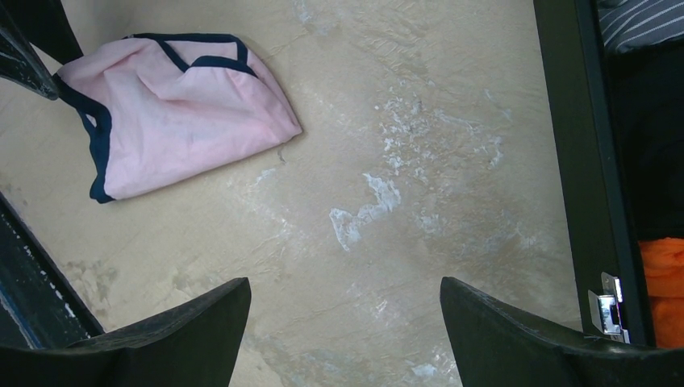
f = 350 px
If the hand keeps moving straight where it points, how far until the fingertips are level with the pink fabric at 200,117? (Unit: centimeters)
18.9
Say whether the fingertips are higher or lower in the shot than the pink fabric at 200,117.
lower
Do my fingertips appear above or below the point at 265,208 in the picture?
below
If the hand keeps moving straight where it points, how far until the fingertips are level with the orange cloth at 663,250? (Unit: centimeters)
1.0
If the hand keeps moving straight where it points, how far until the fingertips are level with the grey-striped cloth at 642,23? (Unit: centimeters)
8.1
